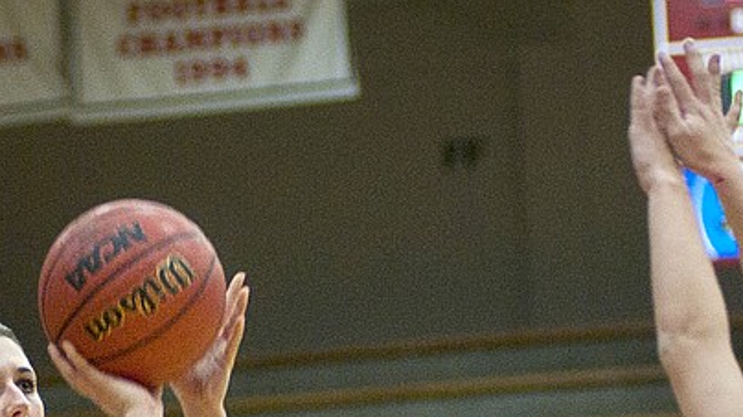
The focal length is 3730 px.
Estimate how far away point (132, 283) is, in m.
5.523
